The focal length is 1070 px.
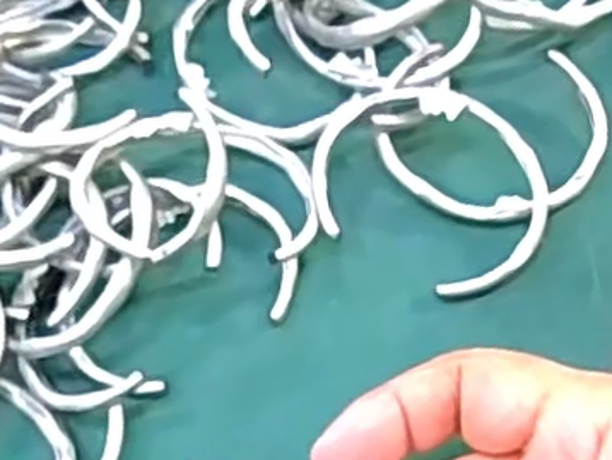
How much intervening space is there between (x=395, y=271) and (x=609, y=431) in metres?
0.10

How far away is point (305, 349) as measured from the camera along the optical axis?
298 millimetres

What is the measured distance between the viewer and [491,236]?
11.92 inches

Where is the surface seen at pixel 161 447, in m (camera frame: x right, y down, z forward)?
(-0.037, 0.057, 0.289)

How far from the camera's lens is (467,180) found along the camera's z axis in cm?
31.4

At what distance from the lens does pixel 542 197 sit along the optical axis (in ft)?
0.97

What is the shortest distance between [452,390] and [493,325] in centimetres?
6.1

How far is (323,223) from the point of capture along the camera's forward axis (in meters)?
0.30

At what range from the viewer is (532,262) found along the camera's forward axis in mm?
298

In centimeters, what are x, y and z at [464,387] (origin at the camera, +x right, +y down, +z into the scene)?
(3.5, 3.5, 23.4)

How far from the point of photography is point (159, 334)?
30.6 centimetres

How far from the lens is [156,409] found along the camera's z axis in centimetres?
29.4

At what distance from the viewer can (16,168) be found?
31.3cm

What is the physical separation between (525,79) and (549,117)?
16mm

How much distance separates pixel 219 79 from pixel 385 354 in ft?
0.35

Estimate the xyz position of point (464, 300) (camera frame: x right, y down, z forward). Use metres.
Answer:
(0.044, 0.020, 0.296)

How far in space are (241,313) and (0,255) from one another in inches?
2.55
